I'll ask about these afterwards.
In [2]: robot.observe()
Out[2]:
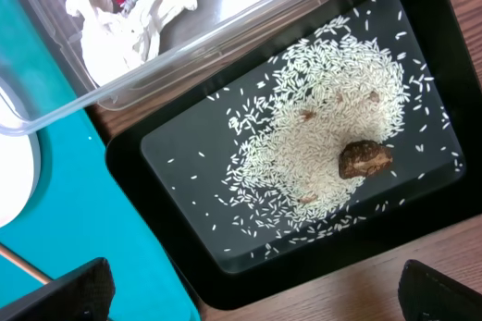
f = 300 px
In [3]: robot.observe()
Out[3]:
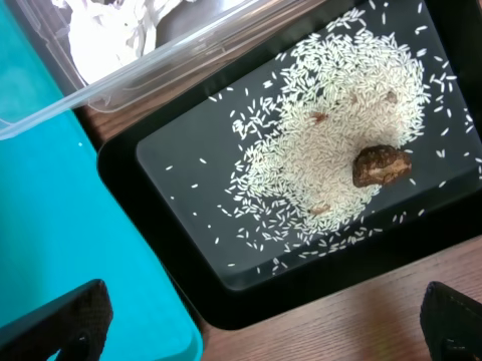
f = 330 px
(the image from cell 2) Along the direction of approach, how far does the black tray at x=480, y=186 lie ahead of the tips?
Something like 14.1 centimeters.
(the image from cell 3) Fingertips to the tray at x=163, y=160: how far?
Around 20.6 centimeters, I'd say.
